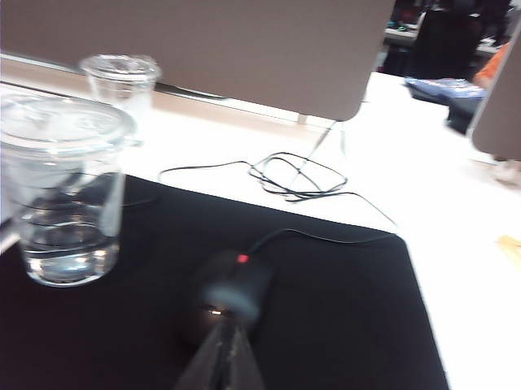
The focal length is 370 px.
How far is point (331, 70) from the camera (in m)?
0.65
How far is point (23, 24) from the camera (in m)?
0.73
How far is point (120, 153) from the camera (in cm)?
25.2
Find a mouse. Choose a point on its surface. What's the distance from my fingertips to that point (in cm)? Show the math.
Where the fingertips would meet: at (230, 337), depth: about 9.6 cm
Mouse: at (229, 288), depth: about 27.2 cm
Ahead = object depth - fingertip depth = 27.2 - 9.6 = 17.6 cm
Right of the fingertips: about -1.7 cm
Down from the fingertips: about 3.3 cm
Straight-line distance = sqrt(ahead^2 + right^2 + down^2) = sqrt(17.6^2 + (-1.7)^2 + 3.3^2) = 18.0 cm
